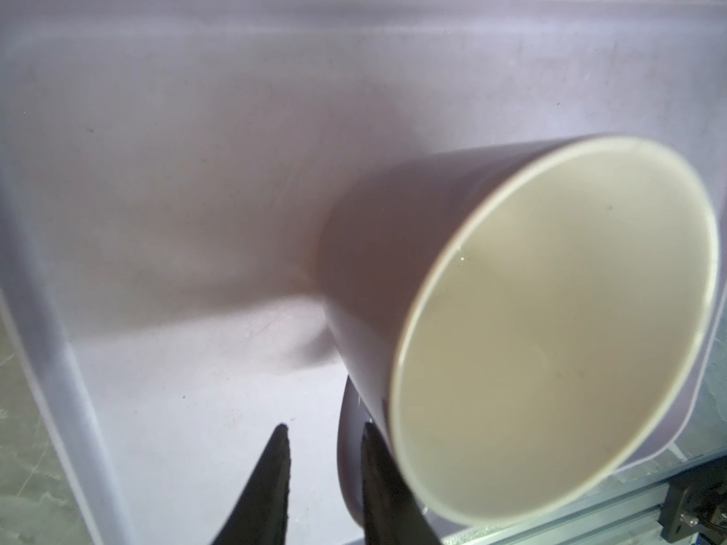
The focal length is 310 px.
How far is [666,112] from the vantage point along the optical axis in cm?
18.5

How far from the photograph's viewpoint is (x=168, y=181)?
10.7 cm

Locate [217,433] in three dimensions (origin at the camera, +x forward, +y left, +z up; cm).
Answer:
(14.2, 7.2, -7.3)

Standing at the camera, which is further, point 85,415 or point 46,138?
point 85,415

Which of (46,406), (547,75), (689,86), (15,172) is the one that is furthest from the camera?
(689,86)

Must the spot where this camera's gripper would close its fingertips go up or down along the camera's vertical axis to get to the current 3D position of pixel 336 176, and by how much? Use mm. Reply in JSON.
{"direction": "up", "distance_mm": 87}

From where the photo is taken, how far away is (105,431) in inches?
4.82

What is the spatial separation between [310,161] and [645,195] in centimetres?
9.9

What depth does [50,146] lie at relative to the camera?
0.298 ft

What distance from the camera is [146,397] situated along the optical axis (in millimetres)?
125

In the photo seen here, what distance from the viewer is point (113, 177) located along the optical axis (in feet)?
0.328

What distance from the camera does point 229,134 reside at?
110 millimetres

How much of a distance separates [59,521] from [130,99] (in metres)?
0.179

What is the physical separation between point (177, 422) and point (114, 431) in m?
0.026

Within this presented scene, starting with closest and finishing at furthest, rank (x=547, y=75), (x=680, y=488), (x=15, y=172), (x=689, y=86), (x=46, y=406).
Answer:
(x=15, y=172)
(x=46, y=406)
(x=547, y=75)
(x=689, y=86)
(x=680, y=488)

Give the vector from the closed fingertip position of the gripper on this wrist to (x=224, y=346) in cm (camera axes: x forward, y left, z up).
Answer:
(3.8, 5.0, 1.8)

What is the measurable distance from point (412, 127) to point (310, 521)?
205 mm

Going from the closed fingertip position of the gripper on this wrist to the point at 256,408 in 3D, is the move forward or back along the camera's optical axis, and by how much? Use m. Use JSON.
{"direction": "forward", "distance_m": 0.052}

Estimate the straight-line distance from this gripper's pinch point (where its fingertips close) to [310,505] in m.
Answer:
0.112

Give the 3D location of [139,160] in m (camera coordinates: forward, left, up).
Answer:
(0.102, 0.082, 0.038)

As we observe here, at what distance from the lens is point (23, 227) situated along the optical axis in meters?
0.093

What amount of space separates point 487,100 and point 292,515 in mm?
225

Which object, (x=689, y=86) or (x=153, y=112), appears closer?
(x=153, y=112)

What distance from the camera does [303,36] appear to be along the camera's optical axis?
0.110 metres

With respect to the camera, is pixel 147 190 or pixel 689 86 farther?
pixel 689 86

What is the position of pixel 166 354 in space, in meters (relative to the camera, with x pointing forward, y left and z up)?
(0.123, 0.086, -0.033)

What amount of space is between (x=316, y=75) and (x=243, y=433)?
0.155 meters
